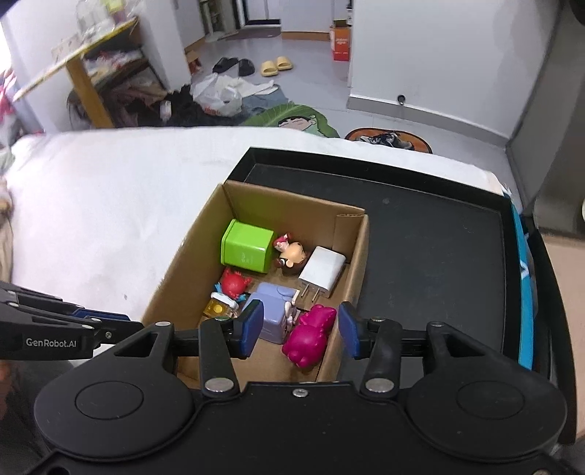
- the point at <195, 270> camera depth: 26.5 cm
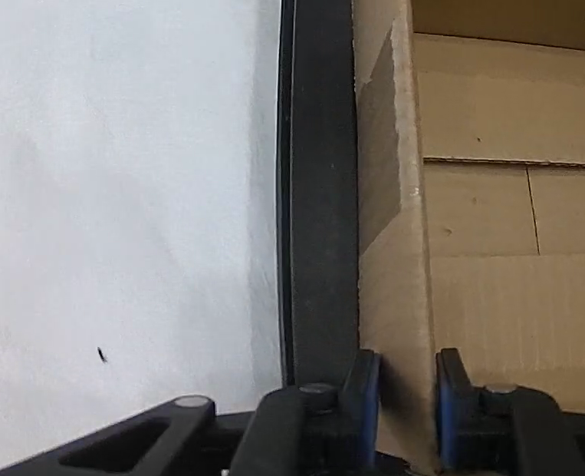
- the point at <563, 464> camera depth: 6.8 cm
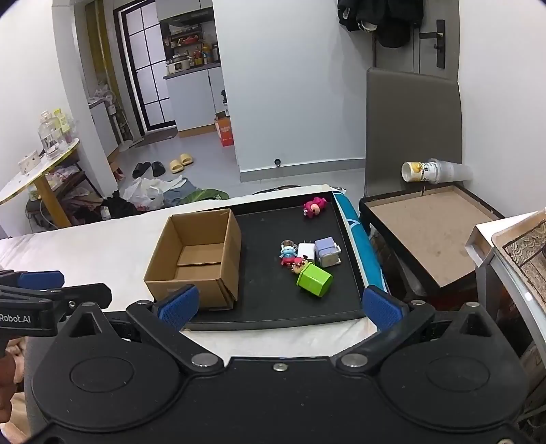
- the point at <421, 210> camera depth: 67.1 cm
